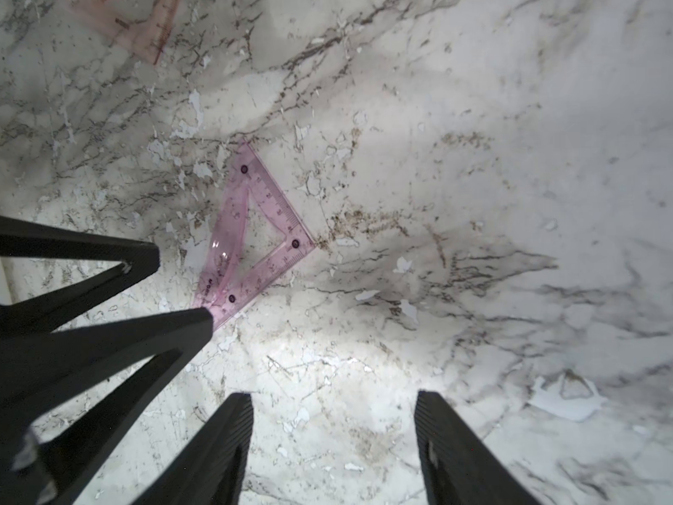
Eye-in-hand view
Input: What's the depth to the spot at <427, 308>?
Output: 13.2 centimeters.
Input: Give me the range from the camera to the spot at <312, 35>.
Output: 13.5 centimeters.
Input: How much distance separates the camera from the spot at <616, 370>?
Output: 11.6 centimeters.
